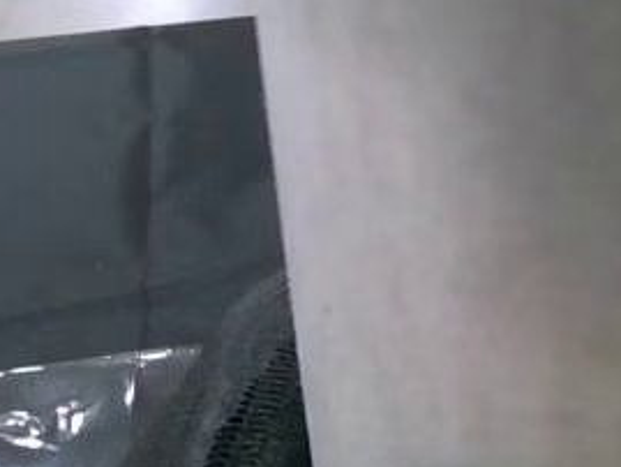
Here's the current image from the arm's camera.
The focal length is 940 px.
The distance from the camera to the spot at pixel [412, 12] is 0.050 metres.
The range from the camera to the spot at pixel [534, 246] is 0.052 metres.
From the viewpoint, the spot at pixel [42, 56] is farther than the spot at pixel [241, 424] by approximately 0.408 metres.
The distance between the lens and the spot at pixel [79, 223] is 0.379 metres.
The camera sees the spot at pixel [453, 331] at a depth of 0.053 metres.
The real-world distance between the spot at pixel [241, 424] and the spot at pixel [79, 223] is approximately 0.323 metres.
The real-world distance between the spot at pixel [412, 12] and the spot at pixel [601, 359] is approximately 0.022 metres.
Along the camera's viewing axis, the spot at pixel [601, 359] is 0.051 metres out.
